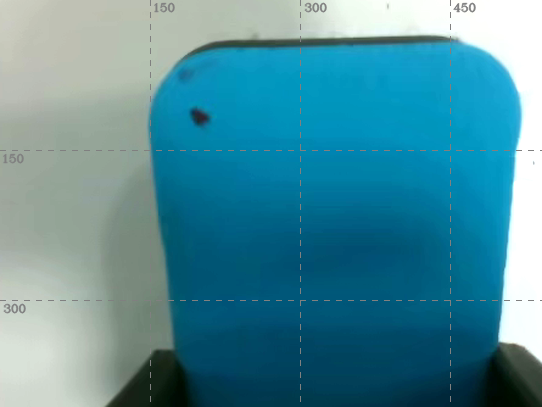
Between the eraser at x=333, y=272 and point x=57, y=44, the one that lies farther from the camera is point x=57, y=44.
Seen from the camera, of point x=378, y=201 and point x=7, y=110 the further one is point x=7, y=110.
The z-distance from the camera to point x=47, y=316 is 17.5 centimeters.
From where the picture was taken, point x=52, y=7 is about 16.1 centimeters away.
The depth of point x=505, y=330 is 16.9 centimeters.
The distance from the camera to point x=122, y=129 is 16.5 centimeters.
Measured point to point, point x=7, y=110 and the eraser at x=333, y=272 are 9.0 centimeters apart.
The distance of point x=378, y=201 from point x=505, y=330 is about 7.6 centimeters.
